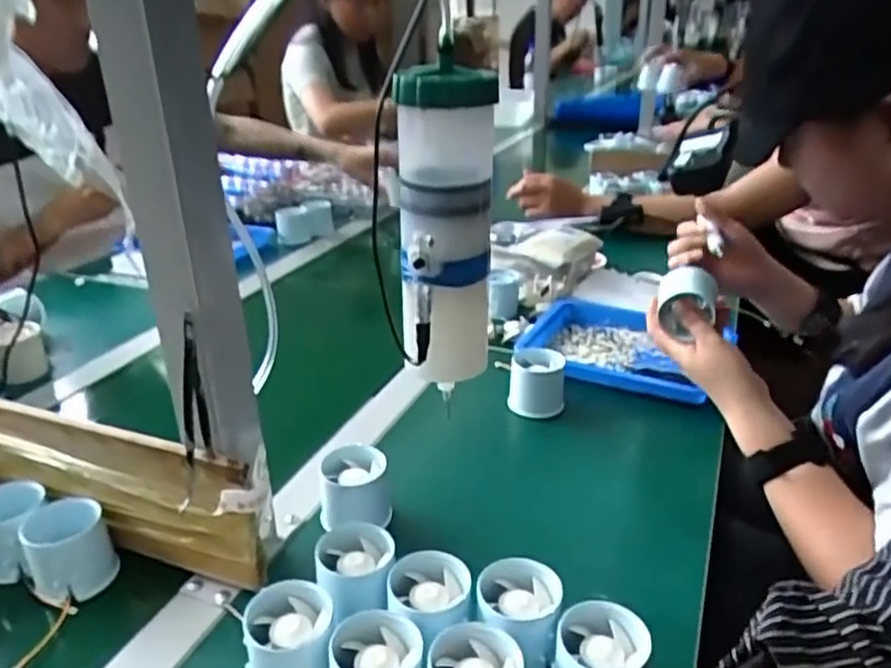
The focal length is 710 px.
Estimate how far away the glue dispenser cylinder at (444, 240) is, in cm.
41.6
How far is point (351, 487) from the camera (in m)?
0.531
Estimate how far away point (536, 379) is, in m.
0.677
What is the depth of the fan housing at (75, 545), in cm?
50.2
